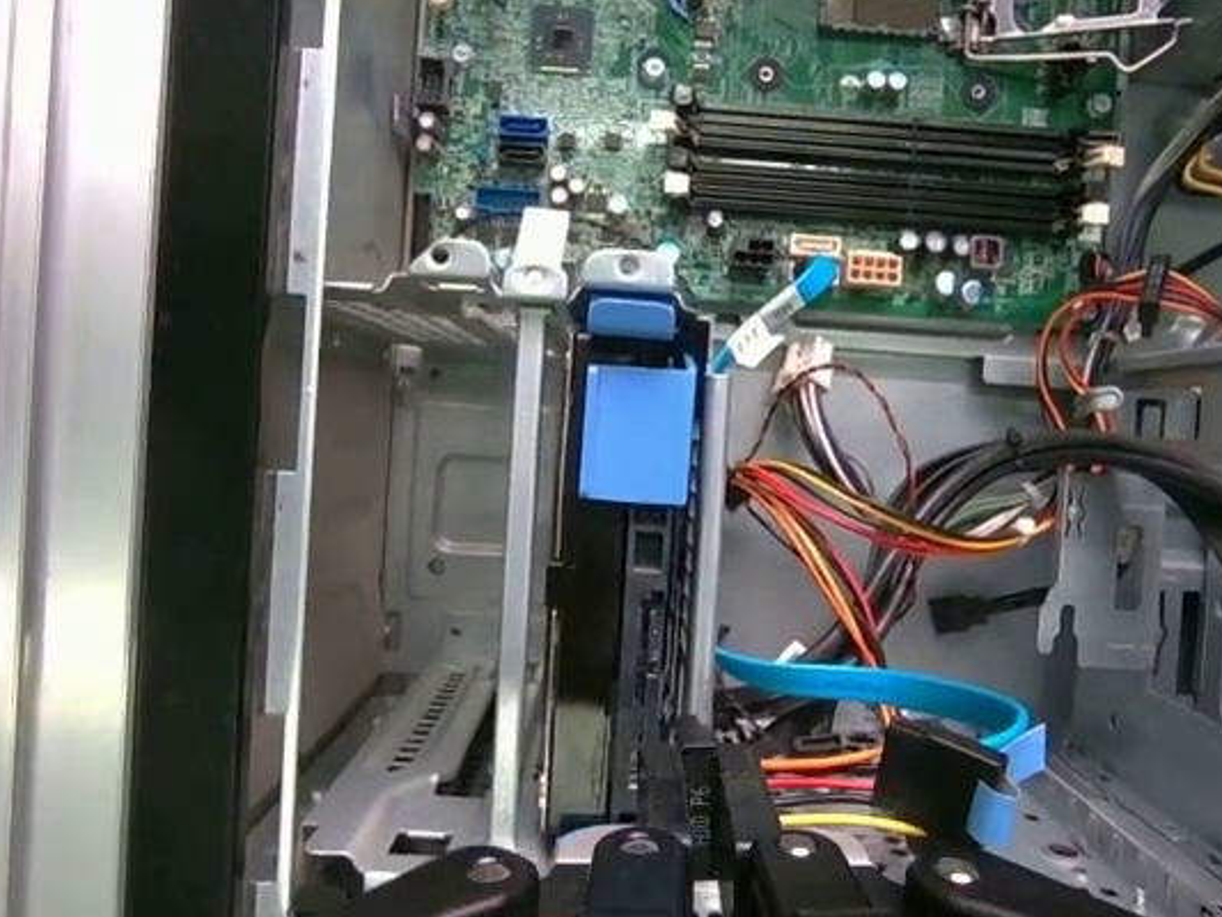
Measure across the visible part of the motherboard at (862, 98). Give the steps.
Actual size ≈ 24.7 cm
Endpoints: (413, 98), (1115, 98)
Apparent size = 1115 - 413 = 702 px
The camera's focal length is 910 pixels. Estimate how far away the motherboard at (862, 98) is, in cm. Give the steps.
Depth = focal length · actual size / apparent size = 910 · 24.7 / 702 = 32.0 cm
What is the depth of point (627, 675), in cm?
18.2
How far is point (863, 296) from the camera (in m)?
0.32
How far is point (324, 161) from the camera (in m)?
0.17
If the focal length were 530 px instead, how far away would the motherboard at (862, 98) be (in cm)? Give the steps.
Depth = focal length · actual size / apparent size = 530 · 24.7 / 702 = 18.6 cm
